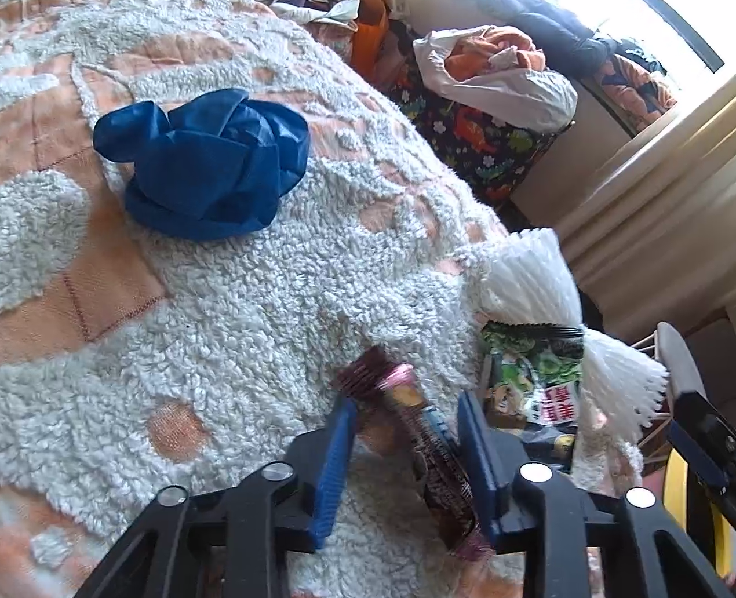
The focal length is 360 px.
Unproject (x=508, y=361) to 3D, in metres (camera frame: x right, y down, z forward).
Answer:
(0.061, 0.027, 0.145)

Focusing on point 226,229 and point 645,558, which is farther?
point 226,229

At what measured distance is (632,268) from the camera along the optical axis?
102.1 centimetres

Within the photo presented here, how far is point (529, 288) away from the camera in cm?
16.4

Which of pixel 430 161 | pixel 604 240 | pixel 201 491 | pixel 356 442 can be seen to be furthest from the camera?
pixel 604 240

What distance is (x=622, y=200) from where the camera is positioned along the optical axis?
907 millimetres

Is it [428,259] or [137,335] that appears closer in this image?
[137,335]

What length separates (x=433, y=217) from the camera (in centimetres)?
18.4

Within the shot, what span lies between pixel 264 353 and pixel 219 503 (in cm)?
5.0

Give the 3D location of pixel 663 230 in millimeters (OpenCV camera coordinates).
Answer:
(968, -252, 872)

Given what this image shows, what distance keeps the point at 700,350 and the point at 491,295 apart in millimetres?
1435

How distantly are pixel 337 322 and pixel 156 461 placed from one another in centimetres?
7.7

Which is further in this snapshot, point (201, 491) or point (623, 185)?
point (623, 185)

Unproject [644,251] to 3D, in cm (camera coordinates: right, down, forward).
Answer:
(95.0, -18.4, 96.0)

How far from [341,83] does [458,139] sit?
0.77 metres

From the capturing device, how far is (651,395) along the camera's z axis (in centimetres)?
15.9

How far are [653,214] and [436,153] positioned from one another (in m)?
0.74

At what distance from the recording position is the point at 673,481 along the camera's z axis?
0.18m

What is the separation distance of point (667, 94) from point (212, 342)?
4.812ft

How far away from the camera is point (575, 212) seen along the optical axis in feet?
3.31

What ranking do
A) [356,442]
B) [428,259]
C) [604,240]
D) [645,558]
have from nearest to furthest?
[645,558] < [356,442] < [428,259] < [604,240]

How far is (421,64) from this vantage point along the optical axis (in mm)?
806

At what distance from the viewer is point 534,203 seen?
3.959 feet
